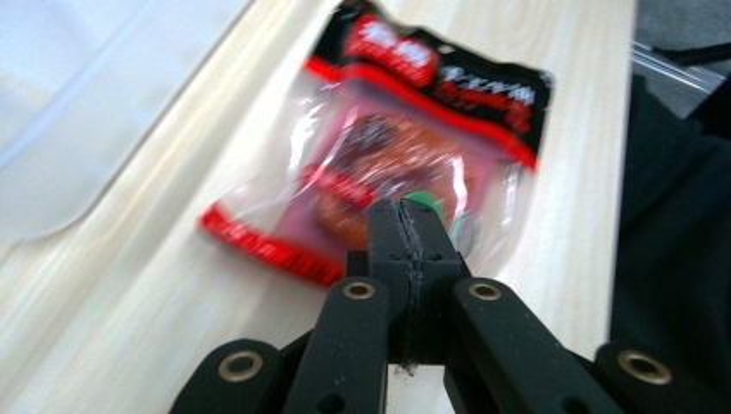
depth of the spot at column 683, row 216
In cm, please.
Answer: 24.5 cm
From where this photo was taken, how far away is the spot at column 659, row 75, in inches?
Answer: 45.1 in
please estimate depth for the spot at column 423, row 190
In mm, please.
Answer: 147 mm
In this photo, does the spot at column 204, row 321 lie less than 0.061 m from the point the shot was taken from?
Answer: nope
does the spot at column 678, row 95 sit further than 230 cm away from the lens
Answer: nope
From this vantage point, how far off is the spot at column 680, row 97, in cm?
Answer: 111.8 cm
